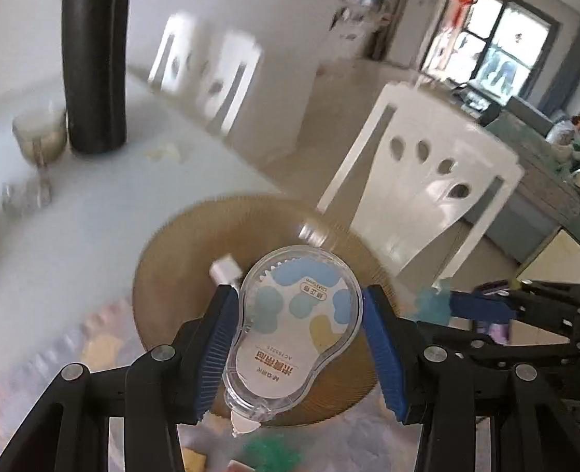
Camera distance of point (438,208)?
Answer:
654 millimeters, roughly.
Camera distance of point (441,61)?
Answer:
4103 millimeters, roughly.
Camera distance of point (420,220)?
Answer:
689 millimeters, roughly.
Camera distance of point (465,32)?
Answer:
3609 millimeters, roughly.
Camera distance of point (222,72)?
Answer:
637 millimeters, roughly.
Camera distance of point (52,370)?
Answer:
240 millimeters, roughly.
